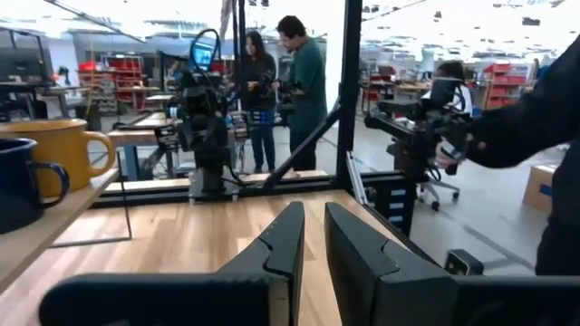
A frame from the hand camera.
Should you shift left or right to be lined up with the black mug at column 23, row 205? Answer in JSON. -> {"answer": "left"}
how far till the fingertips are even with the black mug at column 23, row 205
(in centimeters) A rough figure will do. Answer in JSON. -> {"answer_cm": 20}
